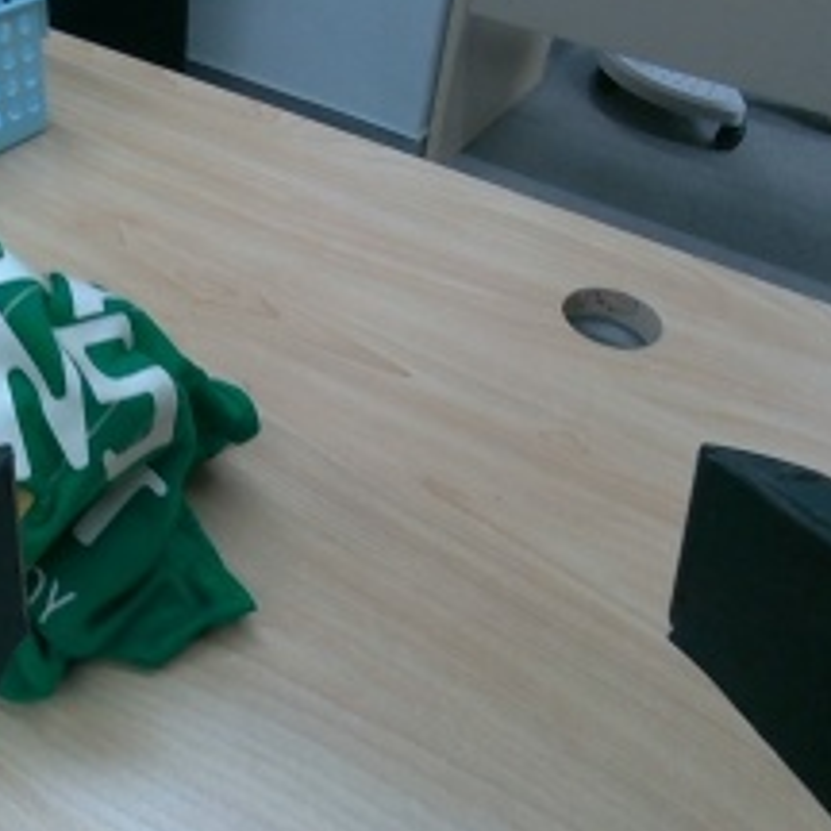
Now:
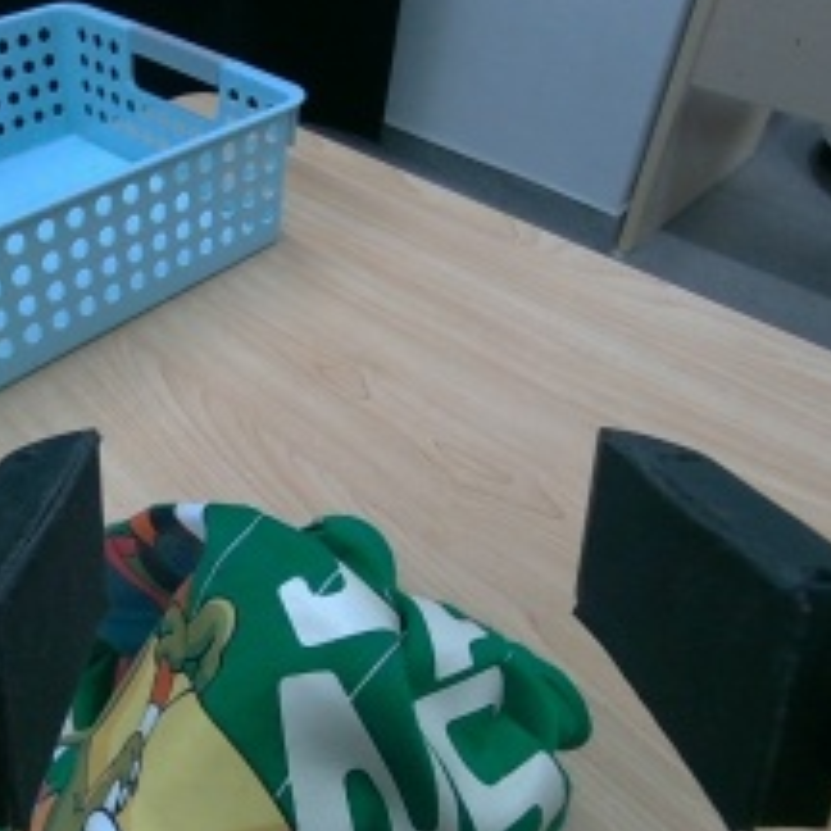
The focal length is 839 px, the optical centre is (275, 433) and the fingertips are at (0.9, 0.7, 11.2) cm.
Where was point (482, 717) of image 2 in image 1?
[115, 347]
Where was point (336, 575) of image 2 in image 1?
out of view
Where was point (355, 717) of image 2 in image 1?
[8, 330]
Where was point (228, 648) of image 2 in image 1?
out of view
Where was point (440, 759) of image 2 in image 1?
[71, 358]
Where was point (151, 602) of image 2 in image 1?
out of view
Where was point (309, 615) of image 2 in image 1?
out of view
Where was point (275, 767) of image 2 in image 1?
out of view
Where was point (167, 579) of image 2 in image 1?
out of view
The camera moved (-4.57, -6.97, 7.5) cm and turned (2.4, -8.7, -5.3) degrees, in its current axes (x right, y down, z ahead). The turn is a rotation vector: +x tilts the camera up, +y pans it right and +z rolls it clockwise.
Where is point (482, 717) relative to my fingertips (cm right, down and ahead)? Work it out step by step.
Match in image 1: (115, 347)
Lens distortion: small
Without the rotation = (115, 347) rotated by (-2.4, 8.7, 5.3) degrees = (251, 375)
Parallax in y = 375 - 717 = -342 px
Pixels from centre = 375 - 433 = -58 px
Depth = (focal length * move down - pixels from centre * move ahead) / parallax = (839 * (-6.97) - (-58) * 7.5) / (-342) = (-5847.83 - (-435)) / (-342) = -5412.83 / (-342) = 15.8 cm
Right of the camera = (x - centre x) * depth / focal length = (482 - 275) * 15.8 / 839 = 3.9 cm
Down from the camera = (y - centre y) * depth / focal length = (717 - 433) * 15.8 / 839 = 5.3 cm
From the fingertips = (right, down, depth) - fingertips = (3.9, 5.3, 15.8) - (0.9, 0.7, 11.2) = (3.0, 4.6, 4.6) cm
Is that point where the fingertips would close? no
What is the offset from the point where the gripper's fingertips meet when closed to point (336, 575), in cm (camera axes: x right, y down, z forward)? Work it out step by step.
Match in image 1: out of view, so can't triangulate
Depth by eye ≈ 15.4 cm
Right of the camera = (x - centre x) * depth / focal length = (336 - 275) * 15.4 / 839 = 1.1 cm
Down from the camera = (y - centre y) * depth / focal length = (575 - 433) * 15.4 / 839 = 2.6 cm
From the fingertips = (right, down, depth) - fingertips = (1.1, 2.6, 15.4) - (0.9, 0.7, 11.2) = (0.2, 1.9, 4.2) cm
Is that point where the fingertips would close? no
